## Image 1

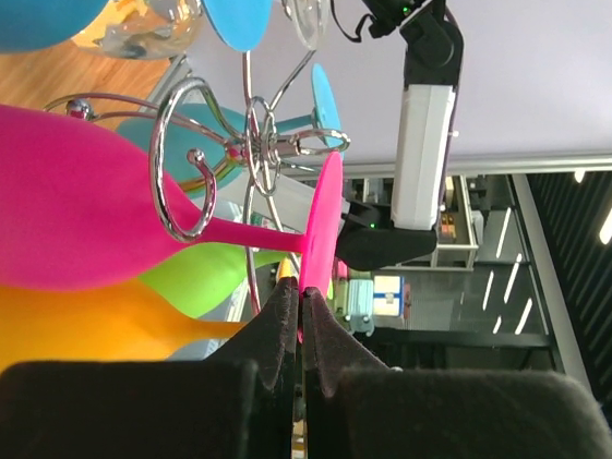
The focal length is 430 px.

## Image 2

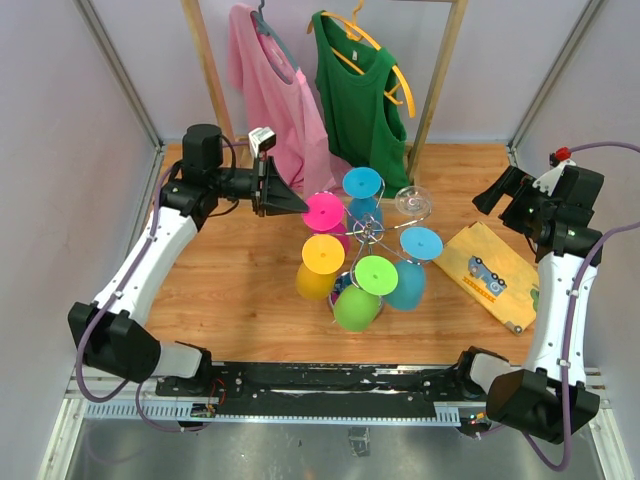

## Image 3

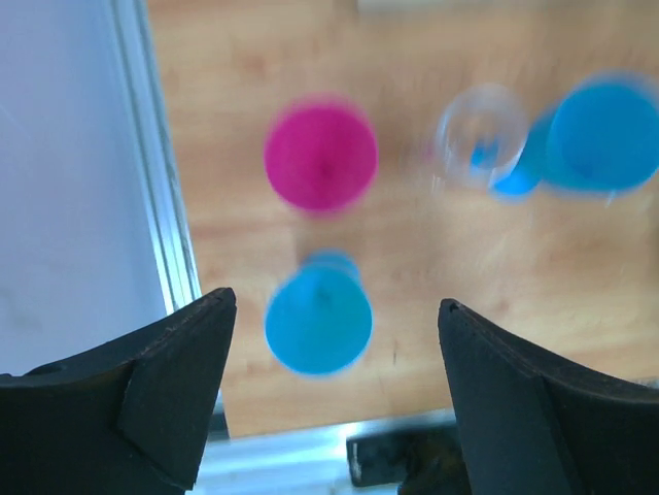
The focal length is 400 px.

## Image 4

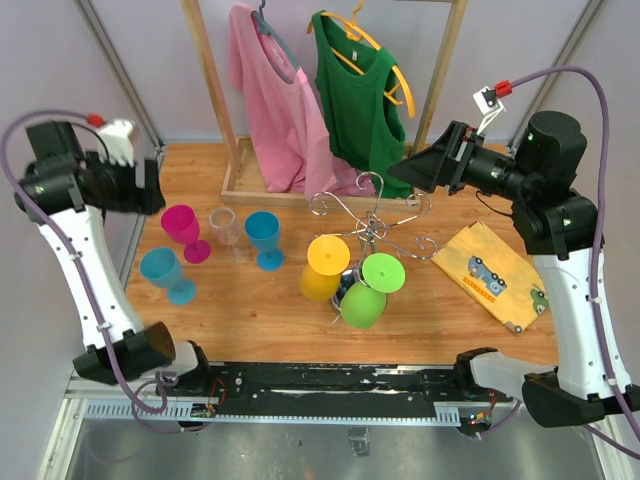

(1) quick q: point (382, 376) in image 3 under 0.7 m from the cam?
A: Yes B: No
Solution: A: Yes
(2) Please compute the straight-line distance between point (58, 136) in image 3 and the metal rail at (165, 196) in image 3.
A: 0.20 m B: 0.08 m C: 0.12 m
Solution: C: 0.12 m
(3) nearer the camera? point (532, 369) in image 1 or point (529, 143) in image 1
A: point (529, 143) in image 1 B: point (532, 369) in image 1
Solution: A: point (529, 143) in image 1
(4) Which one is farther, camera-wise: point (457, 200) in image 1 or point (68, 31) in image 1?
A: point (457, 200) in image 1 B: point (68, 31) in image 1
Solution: A: point (457, 200) in image 1
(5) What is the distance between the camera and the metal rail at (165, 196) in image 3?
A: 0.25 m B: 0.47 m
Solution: B: 0.47 m
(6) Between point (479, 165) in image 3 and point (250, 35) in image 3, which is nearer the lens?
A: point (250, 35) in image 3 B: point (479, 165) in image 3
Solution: B: point (479, 165) in image 3
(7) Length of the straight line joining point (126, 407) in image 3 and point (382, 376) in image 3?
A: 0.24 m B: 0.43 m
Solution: B: 0.43 m
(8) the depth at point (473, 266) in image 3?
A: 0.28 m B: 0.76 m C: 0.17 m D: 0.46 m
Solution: D: 0.46 m
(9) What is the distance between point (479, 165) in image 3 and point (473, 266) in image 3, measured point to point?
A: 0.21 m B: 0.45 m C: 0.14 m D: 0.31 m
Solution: A: 0.21 m
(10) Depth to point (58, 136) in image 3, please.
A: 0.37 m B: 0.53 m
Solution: A: 0.37 m
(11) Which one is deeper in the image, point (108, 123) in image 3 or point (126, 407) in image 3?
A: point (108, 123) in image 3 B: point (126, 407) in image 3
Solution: A: point (108, 123) in image 3
